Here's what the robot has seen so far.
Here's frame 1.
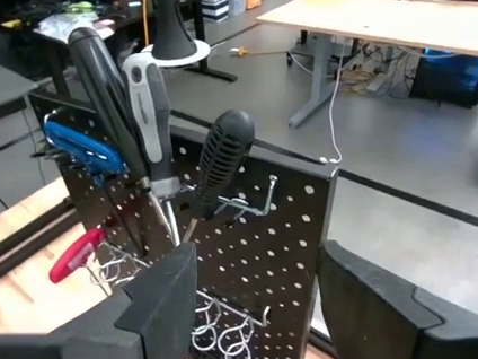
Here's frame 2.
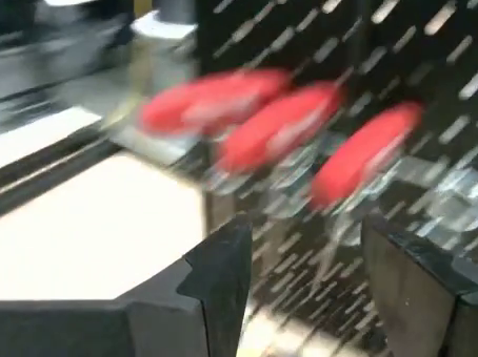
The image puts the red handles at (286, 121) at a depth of 156 mm.
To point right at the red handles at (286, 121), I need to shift 6 mm left and 21 mm up.
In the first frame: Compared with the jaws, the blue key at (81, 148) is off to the left.
